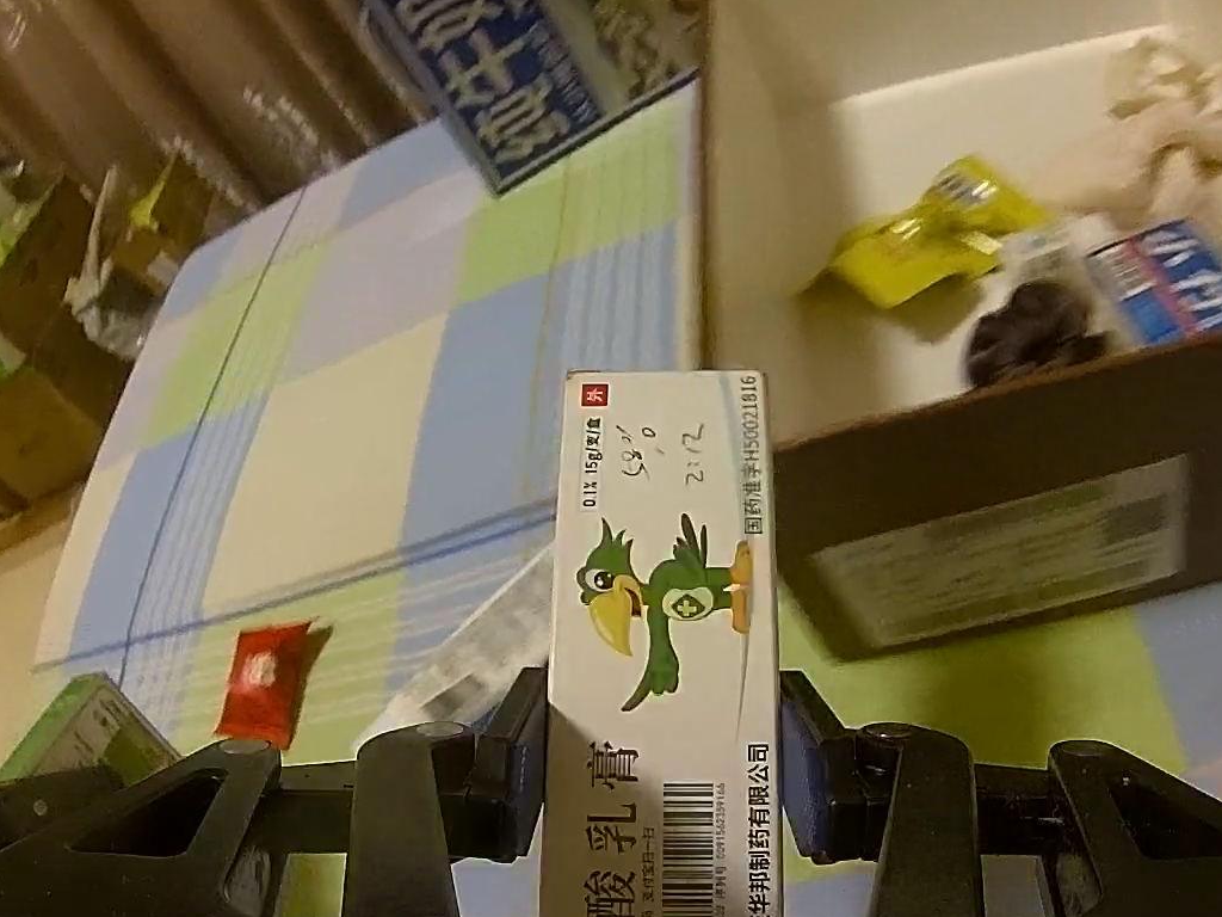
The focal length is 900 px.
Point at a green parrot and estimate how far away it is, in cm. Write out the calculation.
Pixel: (686, 591)
Edges: (593, 625), (750, 563)
Size in the image = sqrt((750 - 593)^2 + (625 - 563)^2) = 169 px
Actual size ≈ 2.6 cm
Depth = focal length * actual size / size in the image = 900 * 2.6 / 169 = 13.8 cm
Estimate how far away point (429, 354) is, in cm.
50.3
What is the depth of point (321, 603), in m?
0.421
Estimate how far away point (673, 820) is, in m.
0.123
